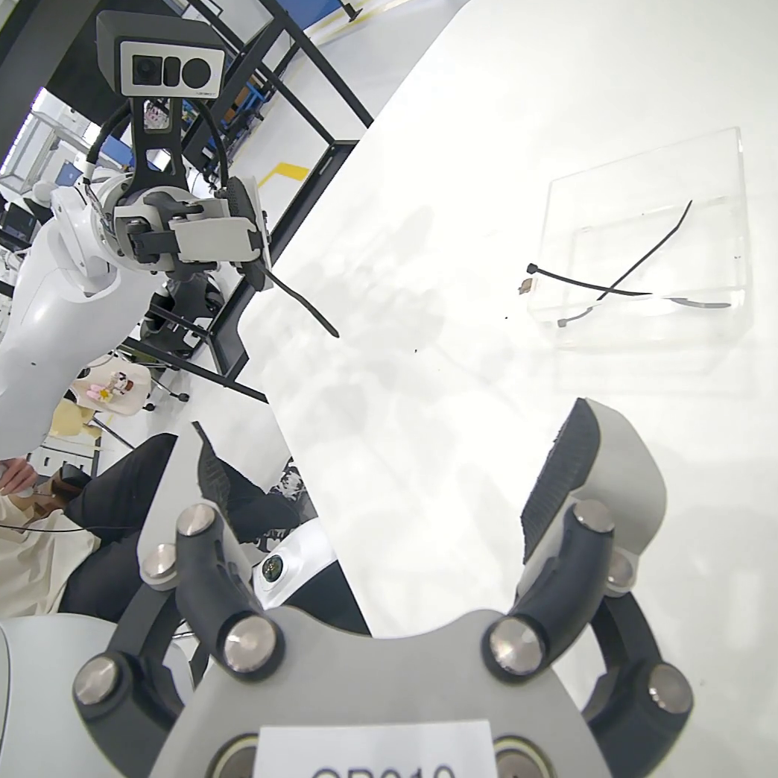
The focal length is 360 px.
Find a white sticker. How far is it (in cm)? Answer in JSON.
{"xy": [455, 749], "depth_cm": 4.6}
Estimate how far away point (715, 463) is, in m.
0.16
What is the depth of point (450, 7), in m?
1.74
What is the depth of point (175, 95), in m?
0.21
